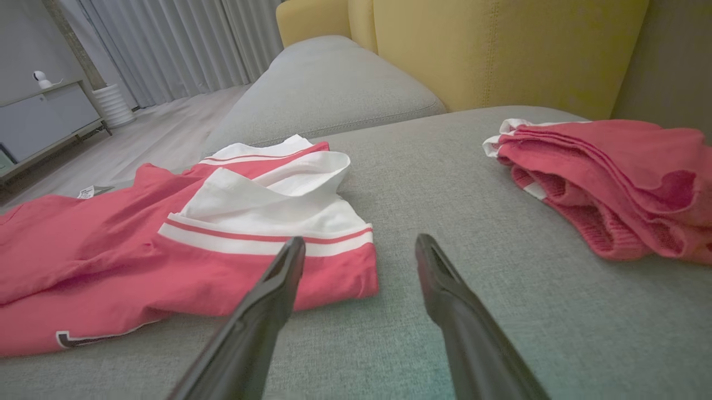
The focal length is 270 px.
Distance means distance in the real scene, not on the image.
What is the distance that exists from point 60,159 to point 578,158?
315.2cm

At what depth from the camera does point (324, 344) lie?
0.148m

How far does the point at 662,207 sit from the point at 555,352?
0.100 meters

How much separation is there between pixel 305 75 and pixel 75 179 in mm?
1742

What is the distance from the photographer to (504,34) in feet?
1.475

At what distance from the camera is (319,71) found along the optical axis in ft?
2.899

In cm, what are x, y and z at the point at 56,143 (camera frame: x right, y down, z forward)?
(-215.1, -57.4, 186.4)

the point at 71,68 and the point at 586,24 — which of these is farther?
the point at 71,68

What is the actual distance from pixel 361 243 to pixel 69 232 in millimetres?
241

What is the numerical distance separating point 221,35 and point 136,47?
0.939m

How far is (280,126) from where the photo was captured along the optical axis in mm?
567

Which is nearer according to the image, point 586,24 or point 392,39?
point 586,24

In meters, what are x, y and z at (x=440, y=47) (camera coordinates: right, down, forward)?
(0.187, -0.393, 0.607)

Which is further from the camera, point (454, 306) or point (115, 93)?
point (115, 93)

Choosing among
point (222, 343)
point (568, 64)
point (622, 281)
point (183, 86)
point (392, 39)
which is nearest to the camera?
point (222, 343)

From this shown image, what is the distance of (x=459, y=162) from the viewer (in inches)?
10.52

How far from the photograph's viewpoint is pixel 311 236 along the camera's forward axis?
0.586 ft

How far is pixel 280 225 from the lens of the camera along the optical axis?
187mm

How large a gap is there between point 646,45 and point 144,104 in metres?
4.279

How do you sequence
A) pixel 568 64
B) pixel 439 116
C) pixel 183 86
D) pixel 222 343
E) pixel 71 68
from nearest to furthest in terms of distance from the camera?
pixel 222 343 < pixel 439 116 < pixel 568 64 < pixel 71 68 < pixel 183 86

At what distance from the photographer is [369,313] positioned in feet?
0.517

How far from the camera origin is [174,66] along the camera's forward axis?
303.6 cm

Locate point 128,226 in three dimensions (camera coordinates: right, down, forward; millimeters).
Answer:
(-180, 3, 213)
